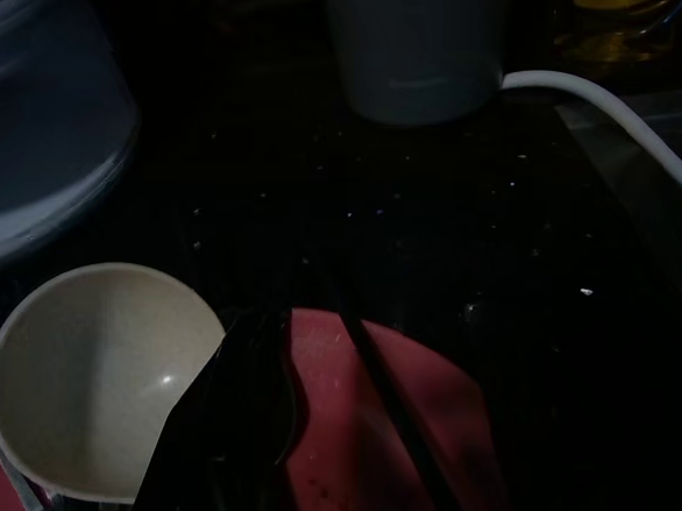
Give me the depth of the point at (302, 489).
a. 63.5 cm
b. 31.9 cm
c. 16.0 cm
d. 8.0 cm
c.
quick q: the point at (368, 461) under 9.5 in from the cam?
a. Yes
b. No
a.
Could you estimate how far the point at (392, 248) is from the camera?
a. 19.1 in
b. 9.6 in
b.
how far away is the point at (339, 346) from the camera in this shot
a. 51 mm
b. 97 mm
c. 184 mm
c.
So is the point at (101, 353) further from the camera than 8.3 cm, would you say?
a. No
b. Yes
b.
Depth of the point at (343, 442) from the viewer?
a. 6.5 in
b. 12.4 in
a.
